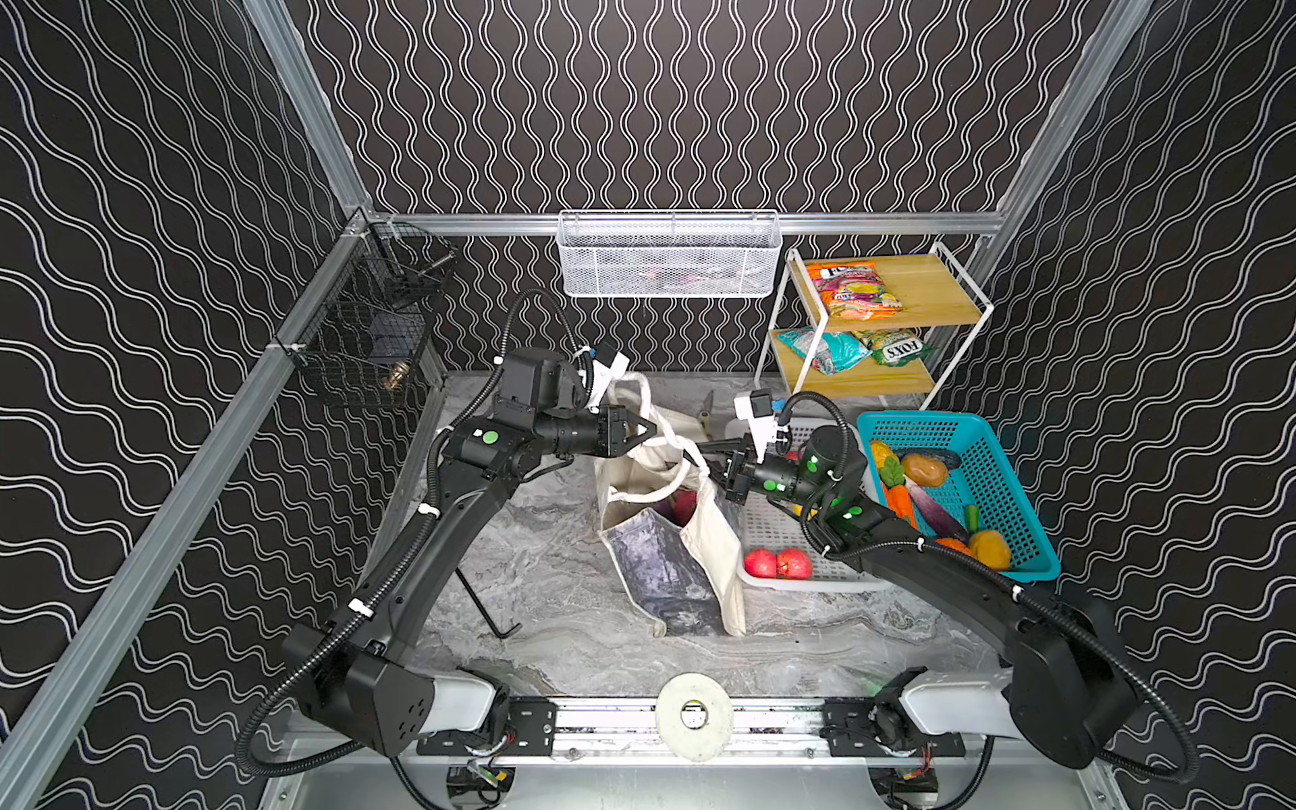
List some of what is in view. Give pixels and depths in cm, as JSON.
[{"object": "aluminium base rail", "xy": [613, 728], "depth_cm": 77.2}, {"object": "red apple", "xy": [792, 563], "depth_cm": 86.7}, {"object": "brown kiwi potato", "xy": [931, 474], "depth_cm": 100.0}, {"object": "black hex key", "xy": [462, 574], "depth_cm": 91.3}, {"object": "green candy bag", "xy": [896, 347], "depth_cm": 101.9}, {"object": "white round disc", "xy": [690, 744], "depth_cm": 74.2}]
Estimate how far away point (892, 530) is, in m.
0.583
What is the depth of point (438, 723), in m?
0.549
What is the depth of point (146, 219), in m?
0.544
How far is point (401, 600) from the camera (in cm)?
42.4
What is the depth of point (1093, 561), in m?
0.752
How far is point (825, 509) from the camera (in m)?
0.613
